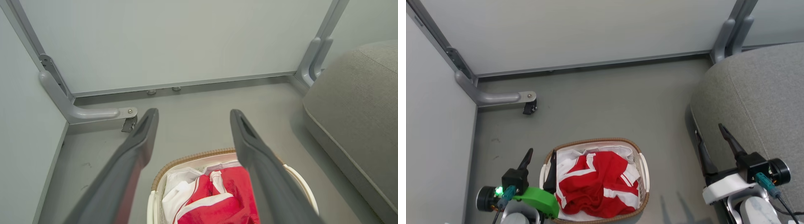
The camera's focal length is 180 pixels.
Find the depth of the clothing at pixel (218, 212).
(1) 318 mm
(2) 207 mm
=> 1
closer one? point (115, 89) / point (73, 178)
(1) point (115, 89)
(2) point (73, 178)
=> 2
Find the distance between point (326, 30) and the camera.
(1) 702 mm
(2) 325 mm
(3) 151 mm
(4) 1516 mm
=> 1
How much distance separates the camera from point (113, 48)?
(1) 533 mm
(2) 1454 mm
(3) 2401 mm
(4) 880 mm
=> 1
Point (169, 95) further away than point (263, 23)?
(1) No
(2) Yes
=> 2
